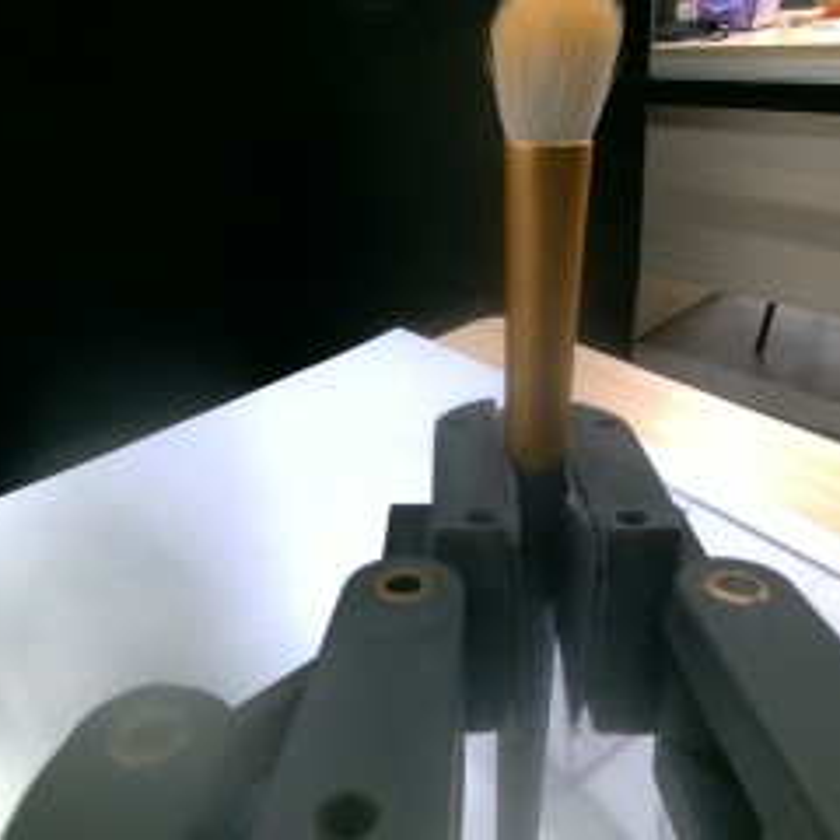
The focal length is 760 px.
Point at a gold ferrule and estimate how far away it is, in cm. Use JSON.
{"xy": [547, 166], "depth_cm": 7.5}
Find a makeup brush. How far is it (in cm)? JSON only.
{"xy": [558, 36], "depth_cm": 6.9}
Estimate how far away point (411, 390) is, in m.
0.547
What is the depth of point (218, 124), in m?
0.918
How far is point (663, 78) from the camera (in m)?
1.146
